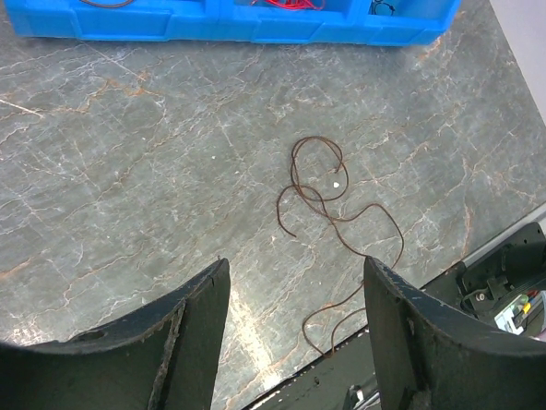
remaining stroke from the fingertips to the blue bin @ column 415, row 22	38cm.
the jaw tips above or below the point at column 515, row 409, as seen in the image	Above.
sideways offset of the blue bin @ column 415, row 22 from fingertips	14cm right.
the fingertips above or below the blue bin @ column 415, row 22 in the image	Below.
